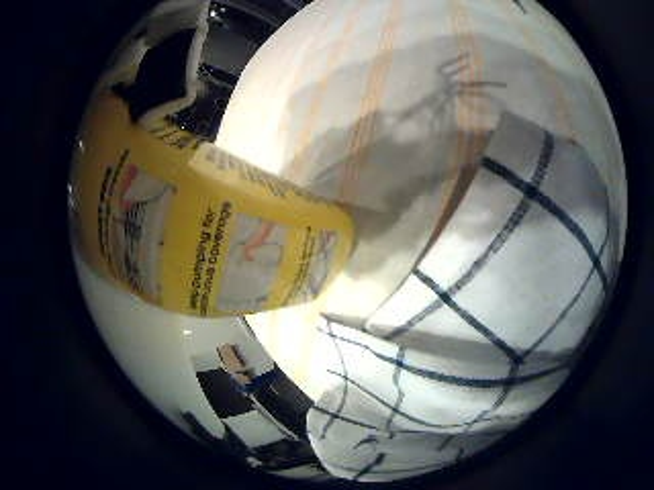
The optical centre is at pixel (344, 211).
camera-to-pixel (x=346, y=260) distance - 9.7 centimetres.
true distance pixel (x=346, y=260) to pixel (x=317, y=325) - 7.0 centimetres.
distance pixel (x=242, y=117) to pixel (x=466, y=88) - 45.9 centimetres.
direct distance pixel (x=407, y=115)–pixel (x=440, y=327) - 11.8 centimetres.
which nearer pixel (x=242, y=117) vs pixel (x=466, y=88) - Pixel (x=466, y=88).
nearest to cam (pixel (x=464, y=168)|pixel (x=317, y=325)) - Pixel (x=464, y=168).
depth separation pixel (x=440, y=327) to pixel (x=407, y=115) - 2.9 centimetres.
